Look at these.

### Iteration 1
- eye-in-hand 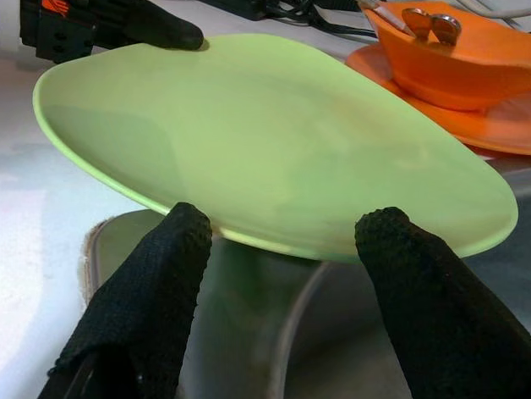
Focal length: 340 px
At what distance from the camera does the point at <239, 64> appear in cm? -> around 24.5 cm
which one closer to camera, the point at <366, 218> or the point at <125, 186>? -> the point at <366, 218>
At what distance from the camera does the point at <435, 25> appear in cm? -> around 21.8 cm

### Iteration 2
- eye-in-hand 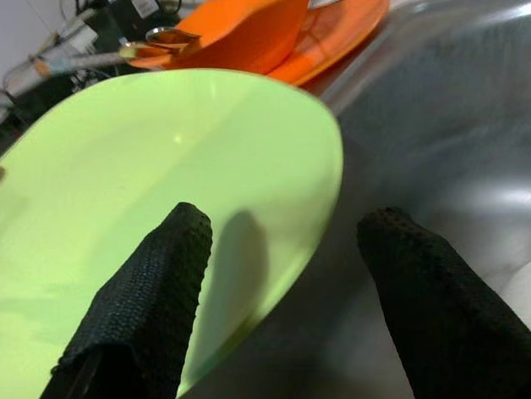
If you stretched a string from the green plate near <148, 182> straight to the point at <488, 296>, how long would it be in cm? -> around 14.6 cm

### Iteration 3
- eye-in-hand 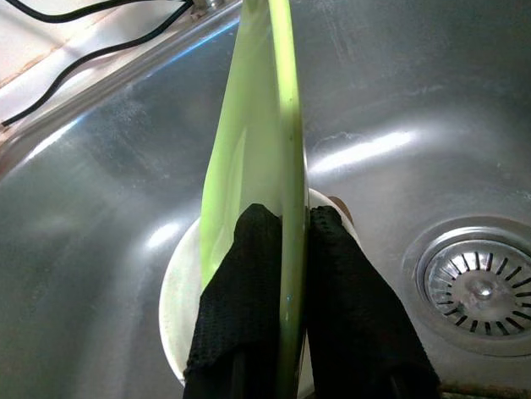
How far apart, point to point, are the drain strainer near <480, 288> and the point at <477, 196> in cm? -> around 7.7 cm
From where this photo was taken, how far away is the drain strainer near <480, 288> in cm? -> around 25.9 cm
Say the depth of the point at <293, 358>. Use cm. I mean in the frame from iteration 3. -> around 6.1 cm
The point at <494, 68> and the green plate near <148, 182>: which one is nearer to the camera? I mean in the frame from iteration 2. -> the green plate near <148, 182>
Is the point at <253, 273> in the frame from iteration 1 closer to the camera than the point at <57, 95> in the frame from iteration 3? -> yes
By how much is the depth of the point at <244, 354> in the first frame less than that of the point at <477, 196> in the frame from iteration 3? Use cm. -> 17.6 cm
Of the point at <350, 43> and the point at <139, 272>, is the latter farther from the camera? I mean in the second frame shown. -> no
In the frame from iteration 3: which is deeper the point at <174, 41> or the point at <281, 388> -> the point at <174, 41>
